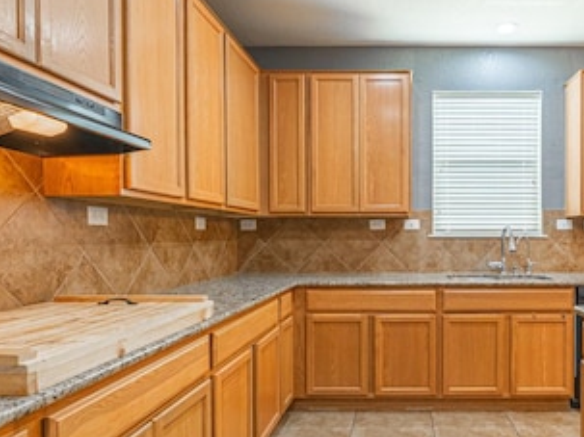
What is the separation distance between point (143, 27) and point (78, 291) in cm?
111

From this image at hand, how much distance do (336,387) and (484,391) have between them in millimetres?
990

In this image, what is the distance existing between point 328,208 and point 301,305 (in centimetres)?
74

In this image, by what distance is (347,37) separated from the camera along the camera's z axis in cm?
344

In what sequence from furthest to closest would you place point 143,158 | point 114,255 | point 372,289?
point 372,289 → point 114,255 → point 143,158

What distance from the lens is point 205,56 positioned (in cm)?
254

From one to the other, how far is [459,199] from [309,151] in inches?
50.1

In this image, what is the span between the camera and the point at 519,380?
2.58 m

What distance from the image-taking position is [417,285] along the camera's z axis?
2775mm

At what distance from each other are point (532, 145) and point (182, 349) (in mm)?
3031

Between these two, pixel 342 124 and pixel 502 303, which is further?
pixel 342 124

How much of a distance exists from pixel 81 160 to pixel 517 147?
2.96 meters

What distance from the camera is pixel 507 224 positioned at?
327 centimetres

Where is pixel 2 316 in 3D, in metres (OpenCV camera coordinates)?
(-0.85, 0.31, 1.66)

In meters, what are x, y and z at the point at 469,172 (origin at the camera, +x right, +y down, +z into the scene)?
(1.49, -0.39, 3.39)

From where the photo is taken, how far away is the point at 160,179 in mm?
2087

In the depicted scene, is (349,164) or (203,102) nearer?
(203,102)

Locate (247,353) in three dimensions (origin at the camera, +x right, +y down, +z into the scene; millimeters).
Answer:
(-166, 644, 2190)

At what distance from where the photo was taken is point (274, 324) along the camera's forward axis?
2.59 m

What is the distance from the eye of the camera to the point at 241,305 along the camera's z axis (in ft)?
6.96

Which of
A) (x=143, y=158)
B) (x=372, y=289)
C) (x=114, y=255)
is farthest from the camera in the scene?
(x=372, y=289)

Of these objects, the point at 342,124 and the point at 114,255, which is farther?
the point at 342,124

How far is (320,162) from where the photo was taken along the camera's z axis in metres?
3.28
